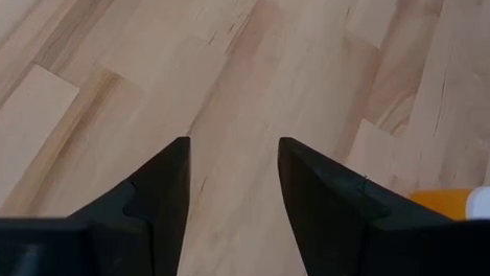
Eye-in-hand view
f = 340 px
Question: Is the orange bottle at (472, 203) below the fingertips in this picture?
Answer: Yes.

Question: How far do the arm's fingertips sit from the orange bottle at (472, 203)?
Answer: 24.1cm.

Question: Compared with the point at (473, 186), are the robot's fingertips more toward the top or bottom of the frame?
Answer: Top.

